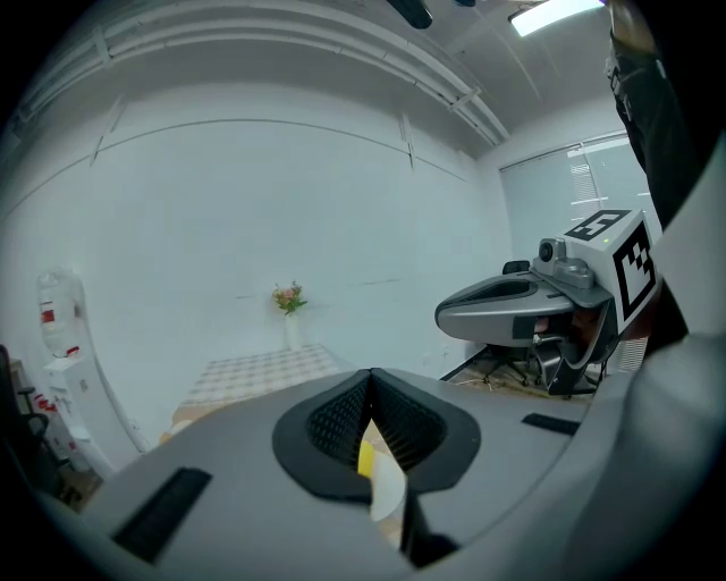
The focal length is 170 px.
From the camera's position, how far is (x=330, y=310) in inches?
37.88

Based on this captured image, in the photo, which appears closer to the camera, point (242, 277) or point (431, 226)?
point (242, 277)

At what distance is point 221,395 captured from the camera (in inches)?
16.95

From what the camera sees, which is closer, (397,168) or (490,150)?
(397,168)

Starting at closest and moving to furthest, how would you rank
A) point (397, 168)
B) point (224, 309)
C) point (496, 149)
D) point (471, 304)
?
point (471, 304)
point (224, 309)
point (397, 168)
point (496, 149)

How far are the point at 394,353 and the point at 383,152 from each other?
153.1 centimetres

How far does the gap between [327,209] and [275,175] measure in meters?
0.36

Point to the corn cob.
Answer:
[364, 461]

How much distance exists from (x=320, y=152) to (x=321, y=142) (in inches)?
3.60

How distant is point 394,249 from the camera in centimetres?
116.2

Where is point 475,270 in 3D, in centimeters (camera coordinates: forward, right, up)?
(169.6, 125.0, 17.3)

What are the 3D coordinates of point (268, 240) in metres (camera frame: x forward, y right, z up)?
(0.800, -0.486, 0.238)

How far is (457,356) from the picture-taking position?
155.9 centimetres

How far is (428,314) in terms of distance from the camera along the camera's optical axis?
1.33 m

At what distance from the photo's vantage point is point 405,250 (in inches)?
47.73

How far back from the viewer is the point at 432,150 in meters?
1.42

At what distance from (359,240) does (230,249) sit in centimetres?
71.3

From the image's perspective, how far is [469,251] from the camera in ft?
5.33
